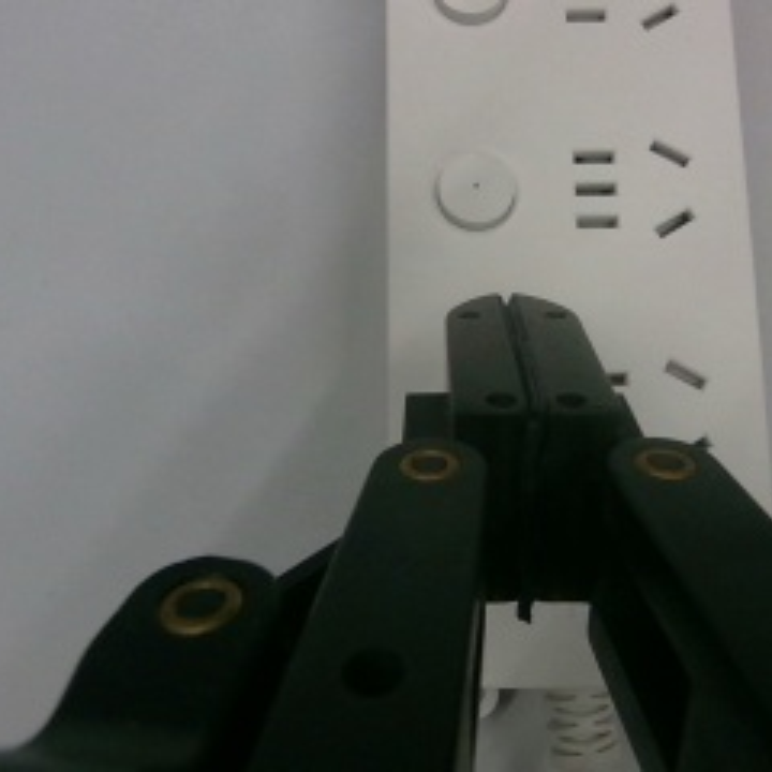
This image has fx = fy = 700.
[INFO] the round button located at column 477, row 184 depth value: 13 cm
